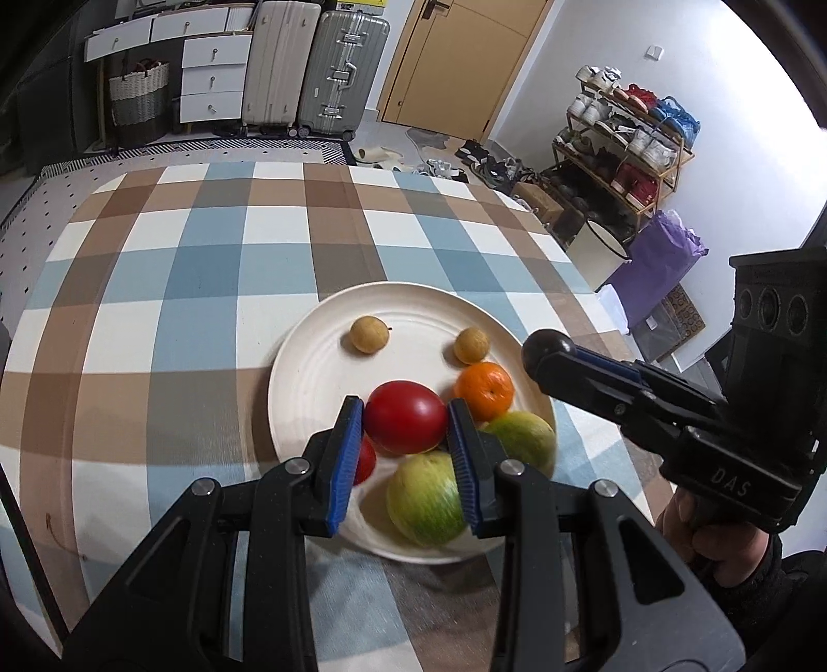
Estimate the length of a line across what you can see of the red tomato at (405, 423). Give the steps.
Actual size ~ 3.1 cm
Opposite edges: (405, 380), (405, 454)
Size in pixels = 454 - 380 = 74 px
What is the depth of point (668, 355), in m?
1.278
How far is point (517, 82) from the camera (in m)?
2.168
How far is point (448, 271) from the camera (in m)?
0.371
